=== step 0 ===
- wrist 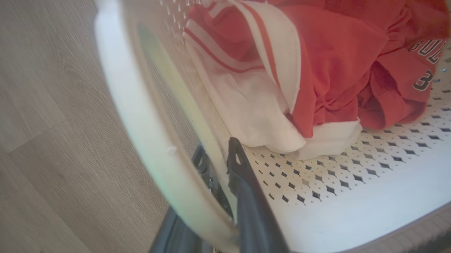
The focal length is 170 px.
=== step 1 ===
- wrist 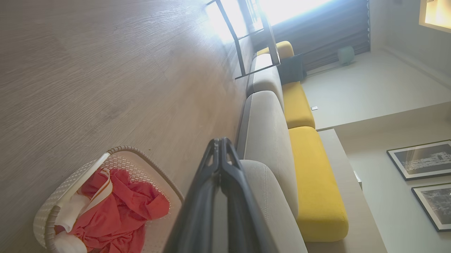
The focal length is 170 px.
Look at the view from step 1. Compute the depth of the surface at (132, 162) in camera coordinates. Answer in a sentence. The range from the camera to the surface at (132, 162) is 16.3 inches.
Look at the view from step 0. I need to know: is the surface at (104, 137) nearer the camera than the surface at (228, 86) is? No.
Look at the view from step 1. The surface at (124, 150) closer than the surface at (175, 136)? Yes.
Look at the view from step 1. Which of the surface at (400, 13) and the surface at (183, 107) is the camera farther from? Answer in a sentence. Comparing the surface at (400, 13) with the surface at (183, 107), the object at greater depth is the surface at (400, 13).
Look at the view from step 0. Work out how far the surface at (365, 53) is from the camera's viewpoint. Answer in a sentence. The scene depth at the surface at (365, 53) is 5.1 inches.
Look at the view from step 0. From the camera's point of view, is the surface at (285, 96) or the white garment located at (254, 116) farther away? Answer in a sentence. Comparing the white garment located at (254, 116) with the surface at (285, 96), the object at greater depth is the white garment located at (254, 116).
